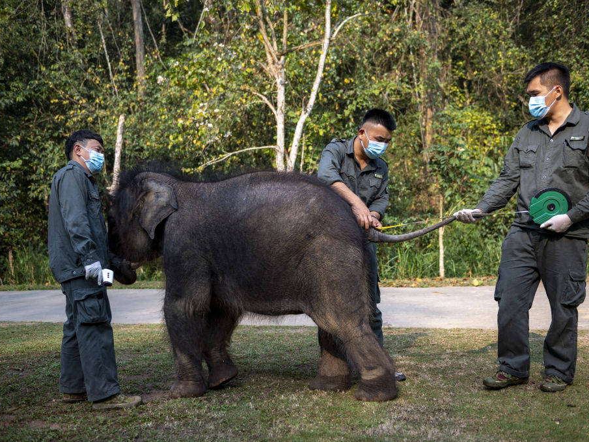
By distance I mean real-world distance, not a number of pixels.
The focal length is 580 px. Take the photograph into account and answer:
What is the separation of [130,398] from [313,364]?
1856 mm

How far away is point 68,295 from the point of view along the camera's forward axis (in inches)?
176

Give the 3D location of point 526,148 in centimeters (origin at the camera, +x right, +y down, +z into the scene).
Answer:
(192, -60, 475)

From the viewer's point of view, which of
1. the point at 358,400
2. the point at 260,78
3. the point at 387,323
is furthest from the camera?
the point at 260,78

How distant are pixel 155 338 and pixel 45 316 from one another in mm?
2778

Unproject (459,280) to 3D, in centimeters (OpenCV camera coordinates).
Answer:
(317, 113, 1105)

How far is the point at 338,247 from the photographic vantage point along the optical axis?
14.3 ft

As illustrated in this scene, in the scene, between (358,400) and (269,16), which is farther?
(269,16)

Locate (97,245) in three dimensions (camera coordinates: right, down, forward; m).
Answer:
(-1.54, 0.19, 4.55)

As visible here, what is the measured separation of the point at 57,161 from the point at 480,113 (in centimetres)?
1162

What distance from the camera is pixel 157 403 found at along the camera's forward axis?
447 cm

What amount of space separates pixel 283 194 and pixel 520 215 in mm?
1944

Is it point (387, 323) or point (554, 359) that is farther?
point (387, 323)

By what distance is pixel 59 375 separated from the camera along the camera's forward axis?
17.6ft

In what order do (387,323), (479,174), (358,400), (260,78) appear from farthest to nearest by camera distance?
(260,78), (479,174), (387,323), (358,400)

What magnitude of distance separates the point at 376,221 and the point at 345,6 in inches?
360

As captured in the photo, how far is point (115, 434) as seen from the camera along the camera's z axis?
3811 mm

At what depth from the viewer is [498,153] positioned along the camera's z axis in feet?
44.8

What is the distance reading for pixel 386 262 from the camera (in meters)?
13.2

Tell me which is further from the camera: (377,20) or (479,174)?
(377,20)

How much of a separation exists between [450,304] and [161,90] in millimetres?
11282

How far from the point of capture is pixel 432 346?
20.1ft

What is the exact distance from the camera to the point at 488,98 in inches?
663
